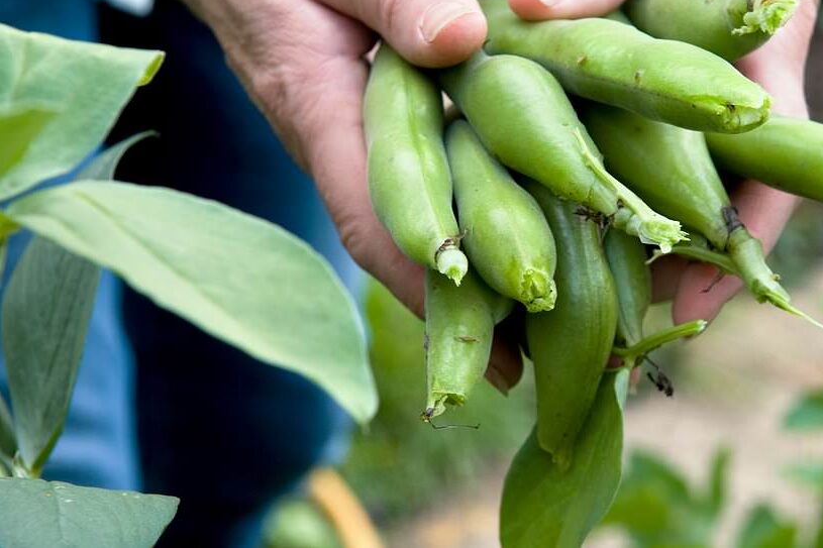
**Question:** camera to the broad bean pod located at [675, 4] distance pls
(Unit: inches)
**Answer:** 26.9

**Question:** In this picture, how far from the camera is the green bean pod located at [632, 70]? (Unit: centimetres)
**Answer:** 62.4

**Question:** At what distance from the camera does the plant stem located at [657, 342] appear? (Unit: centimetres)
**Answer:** 63.3

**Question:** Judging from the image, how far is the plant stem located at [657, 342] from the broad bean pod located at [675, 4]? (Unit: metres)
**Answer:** 0.120

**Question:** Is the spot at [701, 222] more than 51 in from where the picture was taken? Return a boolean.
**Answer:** false

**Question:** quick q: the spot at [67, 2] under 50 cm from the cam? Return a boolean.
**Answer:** false

